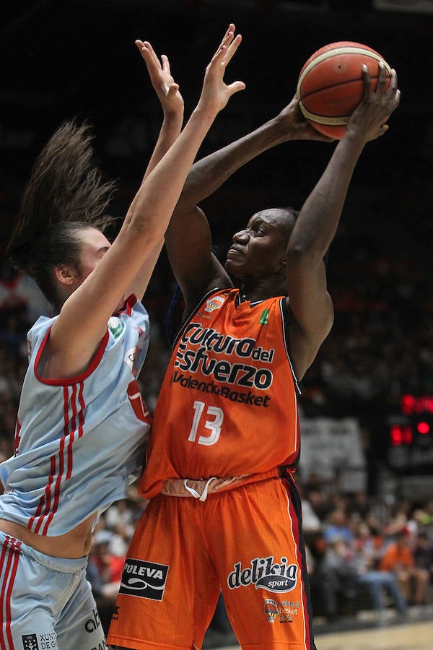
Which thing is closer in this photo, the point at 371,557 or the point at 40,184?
the point at 40,184

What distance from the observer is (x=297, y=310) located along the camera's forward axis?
544cm

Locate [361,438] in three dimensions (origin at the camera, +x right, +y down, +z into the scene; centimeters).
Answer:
(205, 160, 2508)

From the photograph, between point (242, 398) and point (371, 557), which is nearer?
point (242, 398)

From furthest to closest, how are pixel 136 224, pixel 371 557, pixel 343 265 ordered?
pixel 343 265 > pixel 371 557 > pixel 136 224

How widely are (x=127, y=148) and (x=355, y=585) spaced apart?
48.9 ft

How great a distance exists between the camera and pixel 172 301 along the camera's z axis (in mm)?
6590

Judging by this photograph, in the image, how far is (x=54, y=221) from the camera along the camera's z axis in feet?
19.8

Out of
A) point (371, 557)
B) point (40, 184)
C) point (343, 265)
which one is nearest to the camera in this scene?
point (40, 184)

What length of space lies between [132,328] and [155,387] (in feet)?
57.6

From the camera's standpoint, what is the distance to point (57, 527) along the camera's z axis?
17.0 feet

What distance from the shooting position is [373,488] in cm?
2439

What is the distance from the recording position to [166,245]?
6305mm

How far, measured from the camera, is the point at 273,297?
6078 mm

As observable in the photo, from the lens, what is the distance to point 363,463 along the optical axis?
2423cm

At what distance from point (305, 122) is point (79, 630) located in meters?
1.85

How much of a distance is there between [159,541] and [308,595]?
1.65 ft

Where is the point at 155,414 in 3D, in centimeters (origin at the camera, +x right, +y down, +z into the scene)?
(-20, 29, 578)

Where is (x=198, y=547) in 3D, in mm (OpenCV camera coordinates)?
(-58, 703, 5594)

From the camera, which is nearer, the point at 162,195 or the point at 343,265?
the point at 162,195

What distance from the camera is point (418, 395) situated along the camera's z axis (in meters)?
26.6

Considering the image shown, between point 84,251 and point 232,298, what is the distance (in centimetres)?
69

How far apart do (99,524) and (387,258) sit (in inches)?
850
